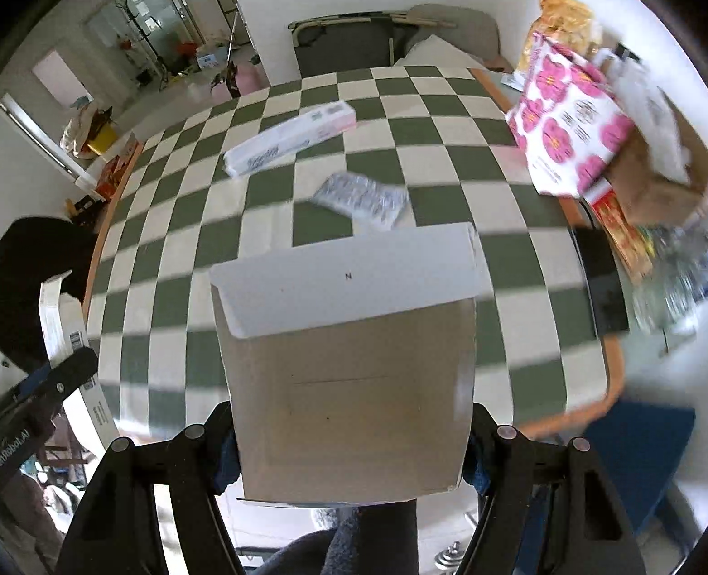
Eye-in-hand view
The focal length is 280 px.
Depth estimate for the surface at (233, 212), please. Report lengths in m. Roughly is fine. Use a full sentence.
The camera is separated from the surface at (233, 212) by 0.34 metres.
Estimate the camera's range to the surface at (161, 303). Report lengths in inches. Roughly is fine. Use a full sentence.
The z-distance from the camera to the surface at (161, 303) is 12 inches.
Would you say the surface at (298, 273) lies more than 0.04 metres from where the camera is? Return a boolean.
True
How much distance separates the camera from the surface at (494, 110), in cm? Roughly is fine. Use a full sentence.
The estimated depth of the surface at (494, 110) from the camera is 38 centimetres.
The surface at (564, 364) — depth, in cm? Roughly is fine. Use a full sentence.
Relative to the camera, the surface at (564, 364) sits at a depth of 23 centimetres.
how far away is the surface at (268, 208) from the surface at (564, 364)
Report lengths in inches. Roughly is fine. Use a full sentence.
The actual distance between the surface at (564, 364) and the surface at (268, 208) is close to 16 inches.
